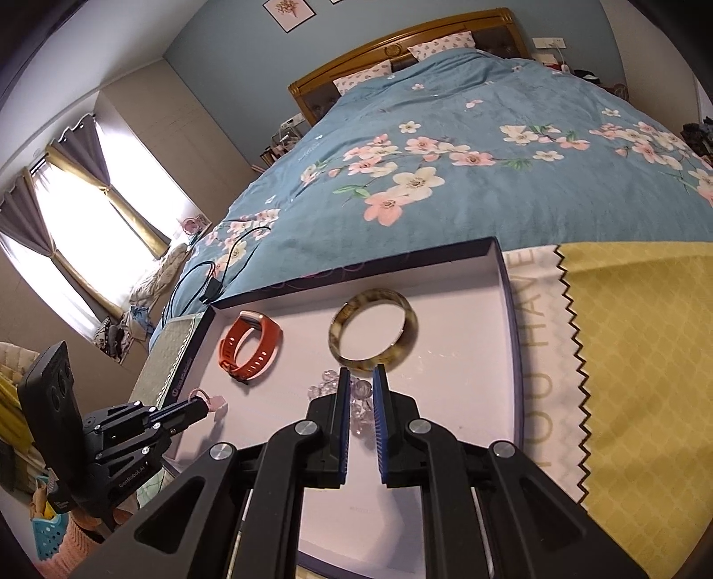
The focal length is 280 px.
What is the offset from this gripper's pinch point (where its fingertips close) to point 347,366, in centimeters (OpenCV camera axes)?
(-0.8, 0.0, 4.2)

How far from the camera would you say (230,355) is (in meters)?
0.239

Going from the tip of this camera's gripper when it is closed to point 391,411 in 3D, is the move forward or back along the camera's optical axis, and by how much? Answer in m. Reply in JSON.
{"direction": "back", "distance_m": 0.045}

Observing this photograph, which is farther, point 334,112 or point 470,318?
point 334,112

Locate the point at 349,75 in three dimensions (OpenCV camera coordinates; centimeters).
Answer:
(-5.9, -161.7, 139.1)

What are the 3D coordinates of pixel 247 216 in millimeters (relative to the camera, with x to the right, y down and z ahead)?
(-413, -347, 930)

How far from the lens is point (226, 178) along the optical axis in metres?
2.227

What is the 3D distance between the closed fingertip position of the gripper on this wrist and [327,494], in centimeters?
7.2

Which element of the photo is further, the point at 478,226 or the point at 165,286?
the point at 165,286

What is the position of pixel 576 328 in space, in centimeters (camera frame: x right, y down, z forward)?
(12.0, 1.1, 11.5)

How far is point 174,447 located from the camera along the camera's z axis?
20.8 centimetres

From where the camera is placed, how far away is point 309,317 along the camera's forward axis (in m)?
0.227

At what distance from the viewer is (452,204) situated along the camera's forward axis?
341 millimetres

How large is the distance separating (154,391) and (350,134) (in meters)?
0.830

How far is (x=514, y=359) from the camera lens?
4.19 inches

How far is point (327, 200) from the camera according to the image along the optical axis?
47.0 cm

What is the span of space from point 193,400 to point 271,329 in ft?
0.303

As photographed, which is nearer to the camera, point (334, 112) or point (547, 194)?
point (547, 194)

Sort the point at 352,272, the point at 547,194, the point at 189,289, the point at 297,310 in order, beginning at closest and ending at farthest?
the point at 352,272 < the point at 297,310 < the point at 547,194 < the point at 189,289

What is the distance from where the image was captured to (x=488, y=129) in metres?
0.500

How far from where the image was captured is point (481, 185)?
33.8cm

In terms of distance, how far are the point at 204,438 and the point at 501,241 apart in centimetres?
37.6

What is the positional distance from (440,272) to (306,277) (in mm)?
104

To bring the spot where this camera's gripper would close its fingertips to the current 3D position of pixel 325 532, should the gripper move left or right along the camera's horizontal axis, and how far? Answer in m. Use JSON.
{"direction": "left", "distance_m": 0.019}

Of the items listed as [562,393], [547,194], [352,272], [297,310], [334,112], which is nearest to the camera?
[562,393]

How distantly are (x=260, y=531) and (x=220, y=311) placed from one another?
29.2 centimetres

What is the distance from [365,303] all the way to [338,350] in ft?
0.134
